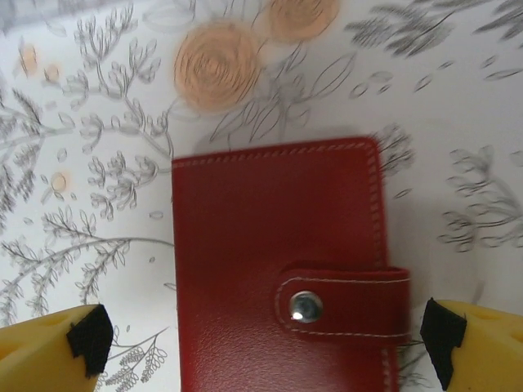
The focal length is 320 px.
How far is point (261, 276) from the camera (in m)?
0.109
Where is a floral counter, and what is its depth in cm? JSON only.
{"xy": [474, 107], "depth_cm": 10.5}
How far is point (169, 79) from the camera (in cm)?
13.9
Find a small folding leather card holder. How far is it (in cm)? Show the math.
Pixel: (278, 270)
Edge pixels: (176, 273), (388, 264)
Span in the image = √((388 - 176)² + (273 - 264)²) = 212 px
True span ≈ 7.4 cm
Distance from the camera = focal length × true span / span in the image = 320 × 7.4 / 212 = 11.2 cm
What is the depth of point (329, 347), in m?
0.104
